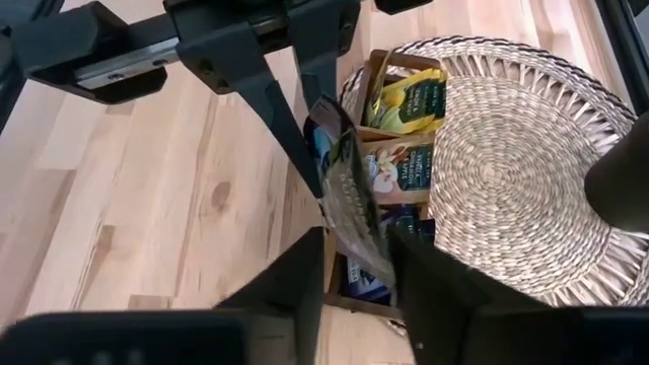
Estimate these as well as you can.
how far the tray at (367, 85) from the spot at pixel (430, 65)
63 mm

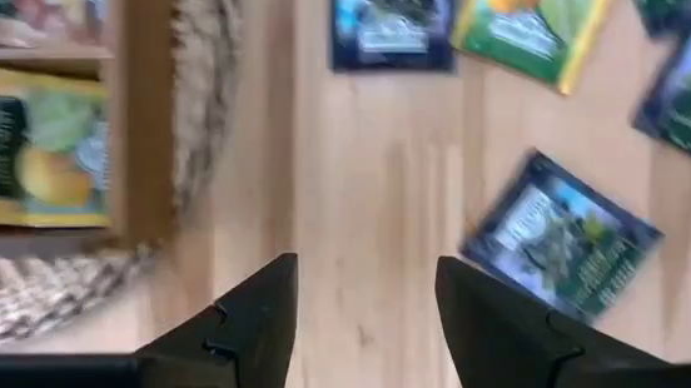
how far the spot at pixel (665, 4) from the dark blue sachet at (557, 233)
125 mm

